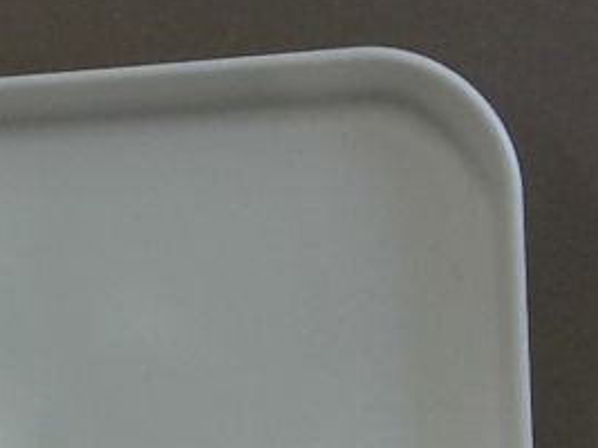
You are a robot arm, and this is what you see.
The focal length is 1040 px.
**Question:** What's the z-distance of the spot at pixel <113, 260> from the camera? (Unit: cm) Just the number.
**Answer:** 25.4

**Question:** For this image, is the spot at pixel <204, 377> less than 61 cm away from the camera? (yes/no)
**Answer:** yes

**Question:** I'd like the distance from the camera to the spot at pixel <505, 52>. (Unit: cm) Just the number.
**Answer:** 24.1

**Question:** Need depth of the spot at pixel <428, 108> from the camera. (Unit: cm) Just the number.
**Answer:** 23.9

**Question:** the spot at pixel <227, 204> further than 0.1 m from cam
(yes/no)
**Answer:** yes

